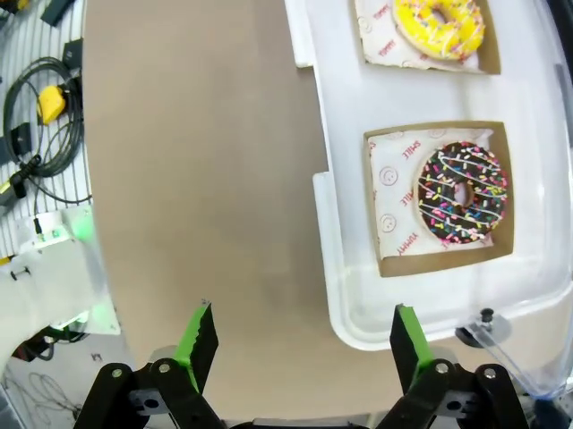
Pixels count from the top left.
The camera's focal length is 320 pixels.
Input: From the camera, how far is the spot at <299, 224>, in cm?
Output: 31.9
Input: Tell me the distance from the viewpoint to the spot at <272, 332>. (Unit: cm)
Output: 34.3
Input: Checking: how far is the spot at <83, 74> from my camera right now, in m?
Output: 0.309
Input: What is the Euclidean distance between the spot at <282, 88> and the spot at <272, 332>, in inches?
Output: 10.0
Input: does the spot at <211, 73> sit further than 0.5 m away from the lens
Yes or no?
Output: No
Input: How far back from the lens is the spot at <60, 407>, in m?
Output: 1.558
